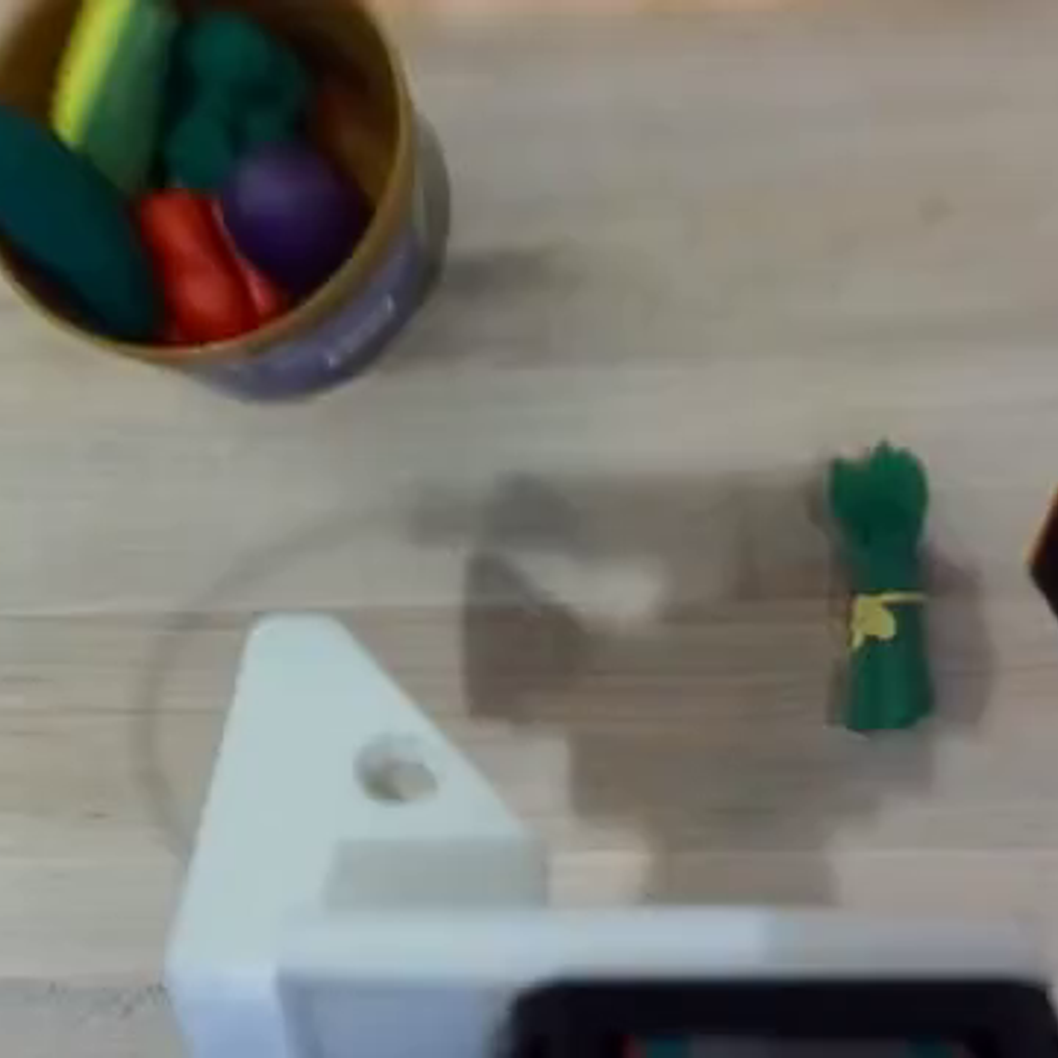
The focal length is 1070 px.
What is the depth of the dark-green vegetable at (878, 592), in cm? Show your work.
Actual size ≈ 10.4 cm
Opposite edges: (874, 448), (882, 730)
Size in pixels = √((882 − 874)² + (730 − 448)²) = 282 px
Distance from the camera = focal length × actual size / size in pixels = 1070 × 10.4 / 282 = 39.5 cm
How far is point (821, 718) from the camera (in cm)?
39.7
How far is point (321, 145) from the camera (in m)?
0.41
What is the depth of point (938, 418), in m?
0.42
